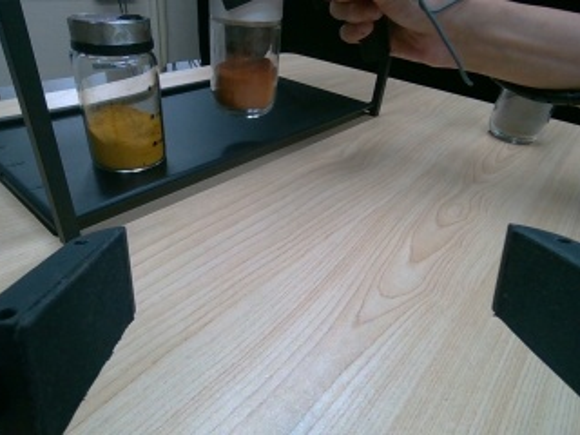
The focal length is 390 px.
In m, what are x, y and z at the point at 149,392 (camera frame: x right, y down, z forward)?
(-0.062, 0.077, 0.169)

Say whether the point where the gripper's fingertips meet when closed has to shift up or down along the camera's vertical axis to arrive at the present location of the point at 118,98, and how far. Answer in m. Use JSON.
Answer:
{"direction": "up", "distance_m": 0.094}

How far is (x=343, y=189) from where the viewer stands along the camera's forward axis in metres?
0.345

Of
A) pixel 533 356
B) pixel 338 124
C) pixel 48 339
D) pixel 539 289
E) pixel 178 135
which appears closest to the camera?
pixel 48 339

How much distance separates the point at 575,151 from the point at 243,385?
1.620 ft

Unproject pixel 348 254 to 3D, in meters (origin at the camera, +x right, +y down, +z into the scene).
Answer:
(0.040, 0.025, 0.270)

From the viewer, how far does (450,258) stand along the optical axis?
0.280 metres

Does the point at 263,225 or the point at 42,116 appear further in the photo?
the point at 263,225

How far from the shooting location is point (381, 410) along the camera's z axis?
17.6 cm

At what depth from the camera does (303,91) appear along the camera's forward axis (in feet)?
1.755

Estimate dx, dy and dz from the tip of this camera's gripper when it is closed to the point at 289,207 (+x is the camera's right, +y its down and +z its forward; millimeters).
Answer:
(-5, -16, 199)

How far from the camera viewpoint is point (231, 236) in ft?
0.894

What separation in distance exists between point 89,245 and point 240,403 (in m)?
0.120

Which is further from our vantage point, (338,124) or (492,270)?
(338,124)

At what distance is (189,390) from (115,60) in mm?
222

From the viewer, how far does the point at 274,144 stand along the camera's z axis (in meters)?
0.383

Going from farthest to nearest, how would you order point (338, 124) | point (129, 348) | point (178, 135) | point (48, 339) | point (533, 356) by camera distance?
point (338, 124) > point (178, 135) > point (533, 356) > point (129, 348) > point (48, 339)

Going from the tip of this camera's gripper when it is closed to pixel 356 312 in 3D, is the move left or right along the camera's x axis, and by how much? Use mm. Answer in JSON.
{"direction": "right", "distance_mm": 34}

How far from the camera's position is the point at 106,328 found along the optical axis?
7.8 cm

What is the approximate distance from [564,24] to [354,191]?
0.202m

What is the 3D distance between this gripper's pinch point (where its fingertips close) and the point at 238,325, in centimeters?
11.0

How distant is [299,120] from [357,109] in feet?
0.266

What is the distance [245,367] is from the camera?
0.187m

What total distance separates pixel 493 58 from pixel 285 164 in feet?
0.644

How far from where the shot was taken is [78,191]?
0.937 feet

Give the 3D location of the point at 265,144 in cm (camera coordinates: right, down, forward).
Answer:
(-2.3, -7.0, 37.3)
